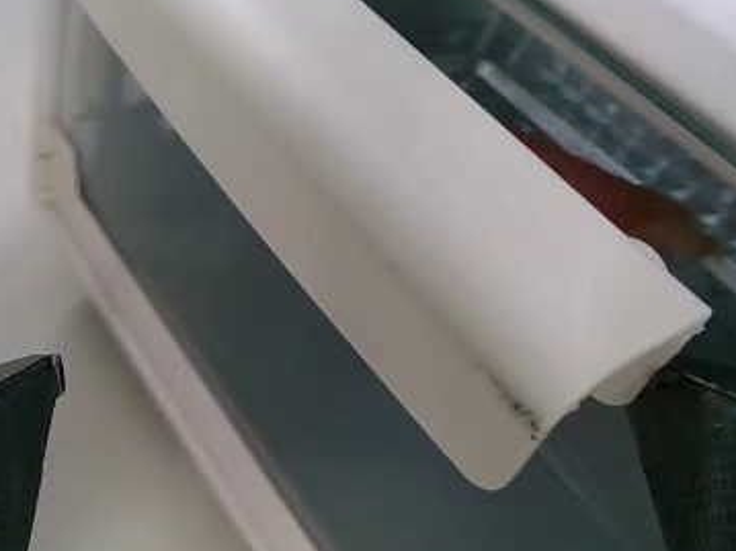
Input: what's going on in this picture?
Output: it's a close-up of a long off-white plastic piece running diagonally over a dark glassy panel with a pale frame, with something reddish-brown behind it and dark gripper tips at the edges.
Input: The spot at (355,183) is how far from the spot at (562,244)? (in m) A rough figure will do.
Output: 0.02
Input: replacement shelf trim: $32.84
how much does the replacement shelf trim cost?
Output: the replacement shelf trim costs $32.84.
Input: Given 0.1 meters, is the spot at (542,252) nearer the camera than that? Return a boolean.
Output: true
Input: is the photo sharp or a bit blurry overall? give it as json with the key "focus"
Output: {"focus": "a bit blurry"}
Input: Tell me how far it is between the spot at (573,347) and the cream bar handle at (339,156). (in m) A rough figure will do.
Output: 0.03
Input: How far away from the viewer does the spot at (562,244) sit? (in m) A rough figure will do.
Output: 0.08
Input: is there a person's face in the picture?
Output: no, there's no face in the picture.
